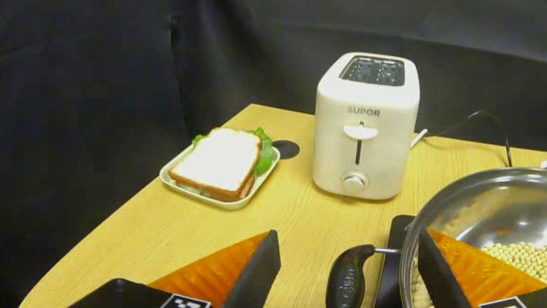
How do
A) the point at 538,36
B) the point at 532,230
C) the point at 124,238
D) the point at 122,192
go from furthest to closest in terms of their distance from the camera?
the point at 122,192, the point at 538,36, the point at 124,238, the point at 532,230

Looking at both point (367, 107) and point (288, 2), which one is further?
point (288, 2)

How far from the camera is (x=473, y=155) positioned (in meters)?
0.431

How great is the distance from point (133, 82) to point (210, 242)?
1.421ft

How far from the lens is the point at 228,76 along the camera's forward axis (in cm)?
65.7

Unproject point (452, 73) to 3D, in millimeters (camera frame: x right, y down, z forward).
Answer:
(345, -175, 485)

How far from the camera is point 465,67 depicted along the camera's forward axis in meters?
0.469

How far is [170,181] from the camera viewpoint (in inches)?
14.92

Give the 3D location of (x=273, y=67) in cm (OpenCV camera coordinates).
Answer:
(-0.4, -20.5, 61.4)

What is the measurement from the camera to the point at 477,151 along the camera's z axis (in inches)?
17.37

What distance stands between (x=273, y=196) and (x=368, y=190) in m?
0.118

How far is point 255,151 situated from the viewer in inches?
15.14

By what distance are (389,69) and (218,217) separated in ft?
0.989

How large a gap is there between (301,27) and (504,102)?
1.521ft

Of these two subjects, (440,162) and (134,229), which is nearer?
(134,229)

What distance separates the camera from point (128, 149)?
23.89 inches

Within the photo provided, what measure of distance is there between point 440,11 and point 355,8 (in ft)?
0.550

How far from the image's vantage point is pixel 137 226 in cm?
32.1

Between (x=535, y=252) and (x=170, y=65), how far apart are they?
72.1 cm

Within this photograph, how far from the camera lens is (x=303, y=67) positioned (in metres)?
0.591

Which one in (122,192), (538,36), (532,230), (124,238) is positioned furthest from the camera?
(122,192)

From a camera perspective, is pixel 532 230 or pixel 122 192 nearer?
pixel 532 230

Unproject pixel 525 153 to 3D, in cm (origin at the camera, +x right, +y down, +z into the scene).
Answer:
(46.2, 1.7, 41.4)
